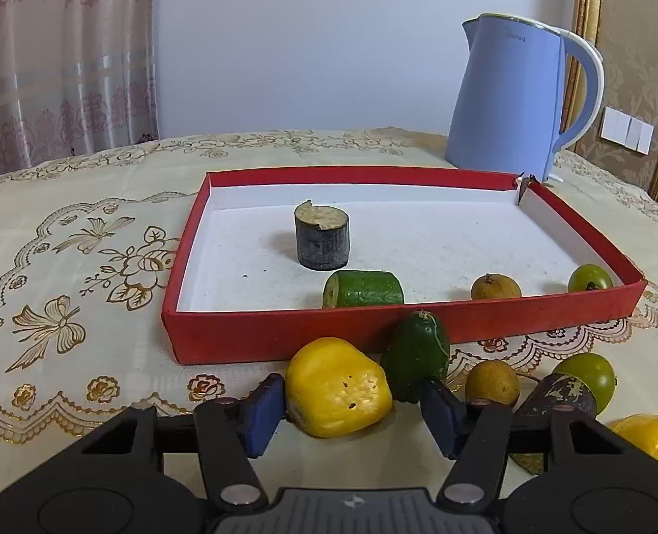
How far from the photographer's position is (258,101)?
109.0 centimetres

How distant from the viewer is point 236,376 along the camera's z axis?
174mm

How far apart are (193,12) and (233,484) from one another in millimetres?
1291

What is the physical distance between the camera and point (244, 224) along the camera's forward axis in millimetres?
299

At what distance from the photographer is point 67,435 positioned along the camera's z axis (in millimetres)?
130

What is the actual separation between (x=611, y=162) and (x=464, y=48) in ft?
1.695

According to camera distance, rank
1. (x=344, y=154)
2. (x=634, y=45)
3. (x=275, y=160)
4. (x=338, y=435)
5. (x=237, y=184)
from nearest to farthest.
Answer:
(x=338, y=435) → (x=237, y=184) → (x=275, y=160) → (x=344, y=154) → (x=634, y=45)

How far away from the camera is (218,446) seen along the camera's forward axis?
0.250ft

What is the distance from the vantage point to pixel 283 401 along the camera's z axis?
144 millimetres

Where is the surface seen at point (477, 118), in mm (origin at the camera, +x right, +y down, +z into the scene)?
(189, -196, 442)

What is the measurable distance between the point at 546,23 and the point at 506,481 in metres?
1.108

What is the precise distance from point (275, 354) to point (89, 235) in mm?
221

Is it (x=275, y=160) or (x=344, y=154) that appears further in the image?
(x=344, y=154)

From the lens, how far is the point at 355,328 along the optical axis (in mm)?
171

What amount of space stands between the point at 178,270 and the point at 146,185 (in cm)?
23.4

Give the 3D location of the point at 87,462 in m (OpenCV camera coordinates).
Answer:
(-0.053, 0.041, 0.062)

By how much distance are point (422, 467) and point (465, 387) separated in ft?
0.145

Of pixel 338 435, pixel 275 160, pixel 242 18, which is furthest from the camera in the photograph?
pixel 242 18

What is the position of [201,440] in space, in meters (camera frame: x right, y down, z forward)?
(-0.030, 0.040, 0.078)

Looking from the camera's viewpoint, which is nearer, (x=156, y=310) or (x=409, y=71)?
(x=156, y=310)

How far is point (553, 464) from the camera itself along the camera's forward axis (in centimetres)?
6.2

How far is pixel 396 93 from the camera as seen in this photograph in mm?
1011

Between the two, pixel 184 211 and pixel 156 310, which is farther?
pixel 184 211
